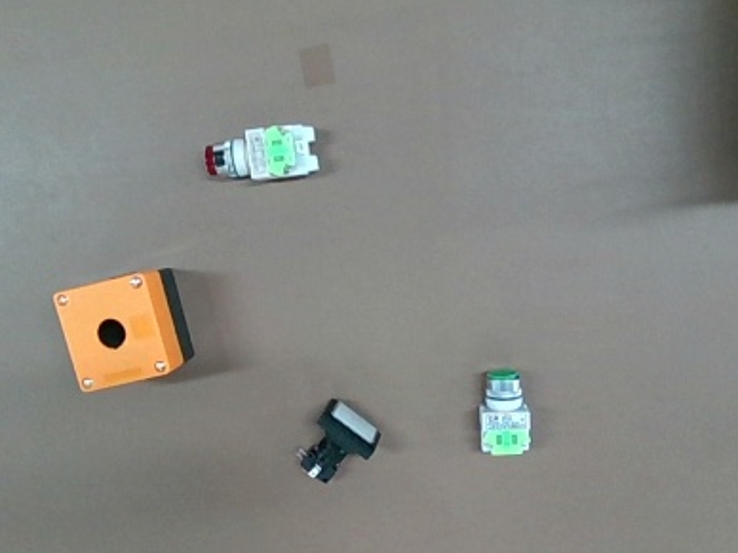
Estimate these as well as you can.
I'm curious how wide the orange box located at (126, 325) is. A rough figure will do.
9 centimetres

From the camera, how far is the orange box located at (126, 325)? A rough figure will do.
53 centimetres

